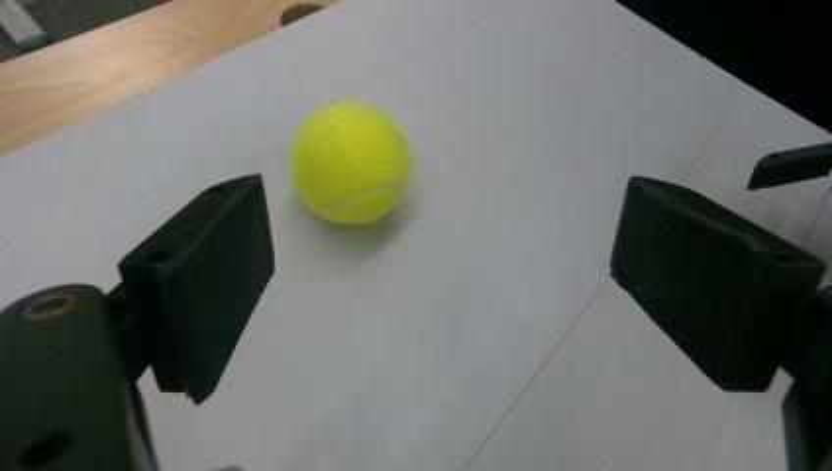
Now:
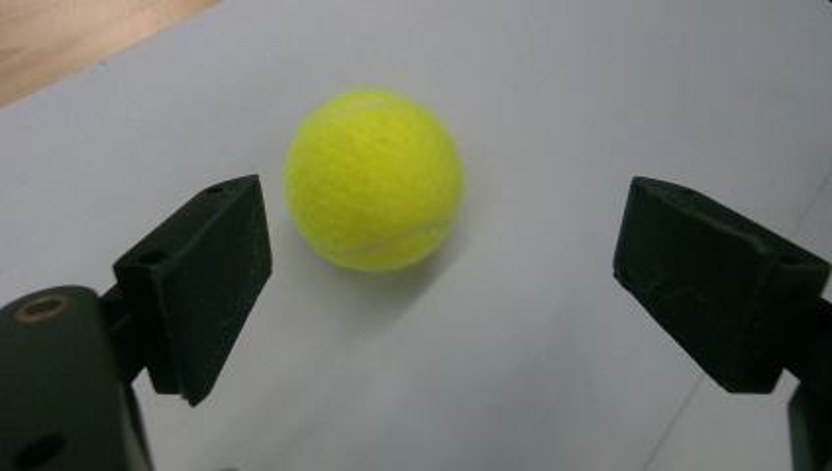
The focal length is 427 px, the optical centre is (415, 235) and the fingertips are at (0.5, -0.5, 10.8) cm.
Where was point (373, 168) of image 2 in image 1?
[349, 145]
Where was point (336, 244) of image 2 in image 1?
[324, 197]
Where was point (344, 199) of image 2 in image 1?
[330, 165]
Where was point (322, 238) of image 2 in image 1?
[315, 194]
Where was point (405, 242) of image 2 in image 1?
[370, 195]
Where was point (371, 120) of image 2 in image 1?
[348, 116]
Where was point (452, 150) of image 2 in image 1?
[401, 139]
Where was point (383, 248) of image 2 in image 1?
[355, 199]
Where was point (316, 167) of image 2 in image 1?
[312, 146]
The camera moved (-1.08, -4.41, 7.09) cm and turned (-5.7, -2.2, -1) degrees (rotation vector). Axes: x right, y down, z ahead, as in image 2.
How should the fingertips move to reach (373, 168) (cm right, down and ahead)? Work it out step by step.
Same point in image 1: (349, 145)
Lens distortion: small
Corrected for the turn = (349, 145) rotated by (5.7, 2.2, 1) degrees = (366, 99)
Shift in y = 99 - 168 = -69 px
Pixels from centre = 99 - 235 = -136 px
Depth = (focal length × move down - pixels from centre × move ahead) / shift = (427 × (-4.41) - (-136) × 7.09) / (-69) = (-1883.07 - (-964.24)) / (-69) = -918.83 / (-69) = 13.3 cm
Right of the camera = (x - centre x) × depth / focal length = (373 - 415) × 13.3 / 427 = -1.3 cm
Down from the camera = (y - centre y) × depth / focal length = (168 - 235) × 13.3 / 427 = -2.1 cm
Offset = (right, down, depth) - fingertips = (-1.3, -2.1, 13.3) - (0.5, -0.5, 10.8) = (-1.8, -1.6, 2.5) cm
If I closed now, would that point be between the fingertips? no
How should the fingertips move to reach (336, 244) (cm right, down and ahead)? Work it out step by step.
Same point in image 1: (324, 197)
Lens distortion: small
Corrected for the turn = (324, 197) rotated by (5.7, 2.2, 1) degrees = (341, 153)
Shift in y = 153 - 244 = -91 px
Pixels from centre = 153 - 235 = -82 px
Depth = (focal length × move down - pixels from centre × move ahead) / shift = (427 × (-4.41) - (-82) × 7.09) / (-91) = (-1883.07 - (-581.38)) / (-91) = -1301.69 / (-91) = 14.3 cm
Right of the camera = (x - centre x) × depth / focal length = (336 - 415) × 14.3 / 427 = -2.6 cm
Down from the camera = (y - centre y) × depth / focal length = (244 - 235) × 14.3 / 427 = 0.3 cm
Offset = (right, down, depth) - fingertips = (-2.6, 0.3, 14.3) - (0.5, -0.5, 10.8) = (-3.1, 0.8, 3.5) cm
If I closed now, would that point be between the fingertips? no
